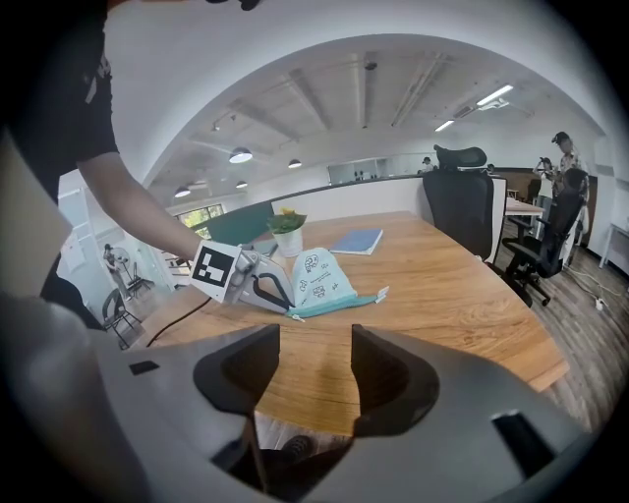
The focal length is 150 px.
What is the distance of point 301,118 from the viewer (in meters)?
3.452

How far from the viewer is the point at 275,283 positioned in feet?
0.896

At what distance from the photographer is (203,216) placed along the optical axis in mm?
4550

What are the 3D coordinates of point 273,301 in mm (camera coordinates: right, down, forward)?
(-80, 93, 270)

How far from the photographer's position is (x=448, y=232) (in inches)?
27.58

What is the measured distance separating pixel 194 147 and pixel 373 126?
223.21 inches

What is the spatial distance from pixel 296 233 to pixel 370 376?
0.472 m

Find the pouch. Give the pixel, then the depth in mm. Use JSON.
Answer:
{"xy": [319, 277], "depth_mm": 323}

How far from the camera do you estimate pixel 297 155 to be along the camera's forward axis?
503.6 cm

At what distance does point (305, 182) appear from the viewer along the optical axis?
5396 mm

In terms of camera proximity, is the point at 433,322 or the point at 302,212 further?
the point at 302,212

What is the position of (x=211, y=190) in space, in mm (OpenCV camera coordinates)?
(-3790, -2277, 4528)

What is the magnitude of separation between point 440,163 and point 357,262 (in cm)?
81.8

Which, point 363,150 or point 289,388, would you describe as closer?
point 289,388

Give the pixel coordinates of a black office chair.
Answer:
[460, 201]

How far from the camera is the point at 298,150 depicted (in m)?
4.955

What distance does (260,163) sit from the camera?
16.760 ft

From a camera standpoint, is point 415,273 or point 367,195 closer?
point 415,273

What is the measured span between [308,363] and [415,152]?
6567mm
